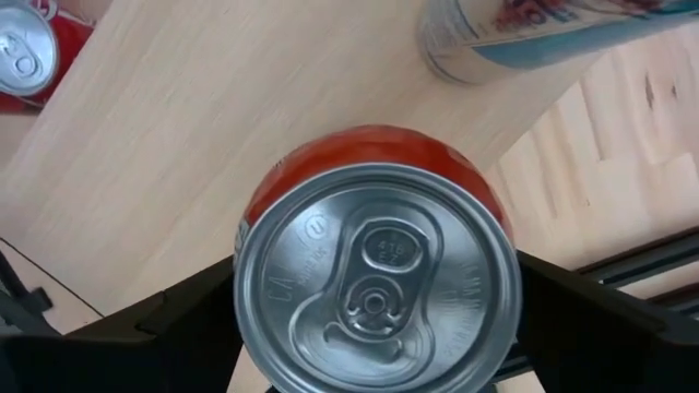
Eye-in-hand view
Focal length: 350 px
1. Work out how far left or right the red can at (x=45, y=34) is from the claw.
Roughly 18.5 cm to the left for the red can at (x=45, y=34).
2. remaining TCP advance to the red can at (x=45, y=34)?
12.7 cm.
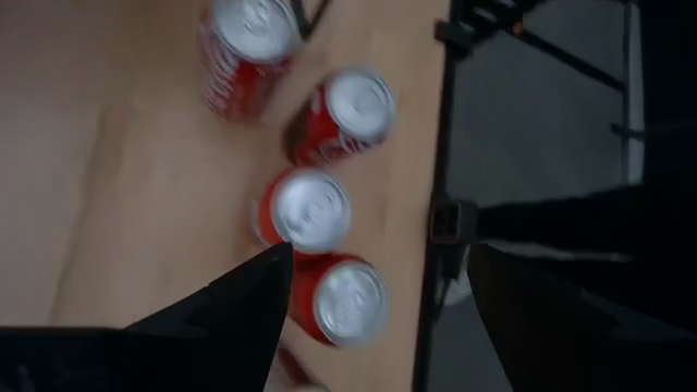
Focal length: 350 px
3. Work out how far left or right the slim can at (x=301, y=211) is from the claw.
Roughly 4.3 cm to the left for the slim can at (x=301, y=211).
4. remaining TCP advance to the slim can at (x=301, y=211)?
11.6 cm.
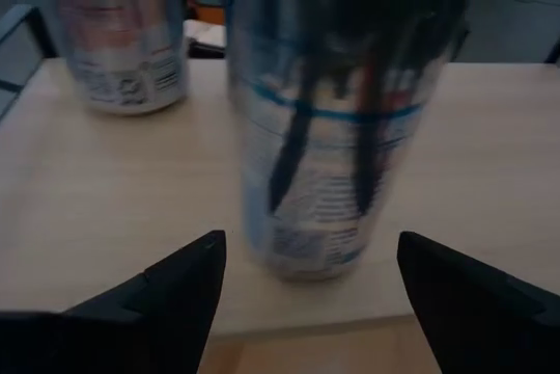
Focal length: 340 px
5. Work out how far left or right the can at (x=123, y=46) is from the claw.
Roughly 8.2 cm to the left for the can at (x=123, y=46).
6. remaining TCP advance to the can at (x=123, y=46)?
6.4 cm.
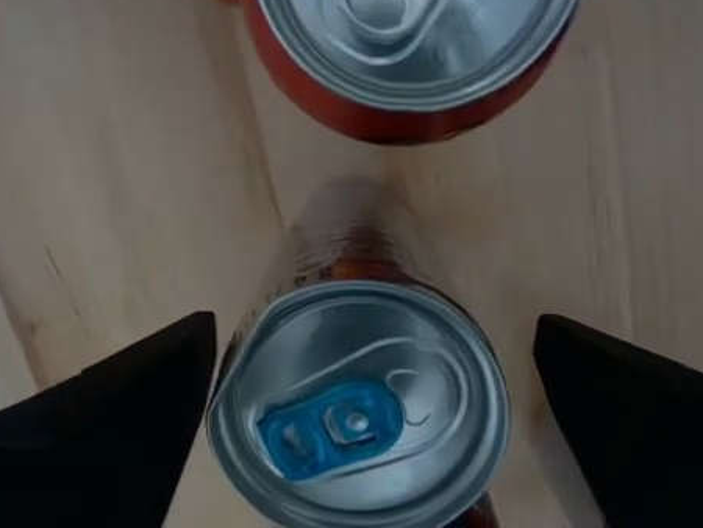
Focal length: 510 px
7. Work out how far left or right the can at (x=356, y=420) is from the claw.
Roughly 0.6 cm to the left for the can at (x=356, y=420).
